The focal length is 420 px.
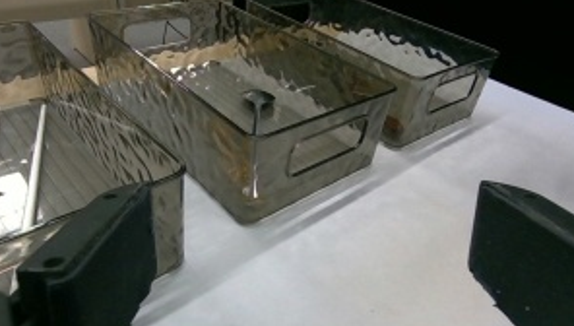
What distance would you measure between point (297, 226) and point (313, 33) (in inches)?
8.93

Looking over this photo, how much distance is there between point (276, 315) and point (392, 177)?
18.1 cm

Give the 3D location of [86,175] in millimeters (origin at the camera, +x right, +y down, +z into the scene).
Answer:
(-154, 10, 320)

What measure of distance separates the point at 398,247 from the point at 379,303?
0.055 meters

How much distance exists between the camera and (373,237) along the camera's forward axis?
30.8 cm

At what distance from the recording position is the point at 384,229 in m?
0.316

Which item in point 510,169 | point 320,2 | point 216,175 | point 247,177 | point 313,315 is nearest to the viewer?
point 313,315

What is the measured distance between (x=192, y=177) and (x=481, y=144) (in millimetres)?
300

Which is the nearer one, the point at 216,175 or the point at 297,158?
the point at 216,175

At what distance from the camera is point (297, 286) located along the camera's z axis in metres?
0.263

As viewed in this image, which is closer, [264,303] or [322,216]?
[264,303]

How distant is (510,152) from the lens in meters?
0.436

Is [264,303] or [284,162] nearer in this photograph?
[264,303]

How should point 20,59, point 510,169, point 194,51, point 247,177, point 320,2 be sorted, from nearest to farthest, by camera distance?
point 247,177
point 20,59
point 510,169
point 194,51
point 320,2

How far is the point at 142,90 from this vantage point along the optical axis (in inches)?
13.89

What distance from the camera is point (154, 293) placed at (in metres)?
0.245

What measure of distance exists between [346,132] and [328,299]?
183 mm

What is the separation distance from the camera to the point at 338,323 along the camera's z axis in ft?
0.804

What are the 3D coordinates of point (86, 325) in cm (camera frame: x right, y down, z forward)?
(-3.1, 2.5, 6.4)

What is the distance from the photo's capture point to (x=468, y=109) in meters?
0.471

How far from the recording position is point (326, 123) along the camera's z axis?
0.294 meters

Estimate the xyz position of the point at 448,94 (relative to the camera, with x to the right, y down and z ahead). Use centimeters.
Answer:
(16.3, -6.9, 42.7)
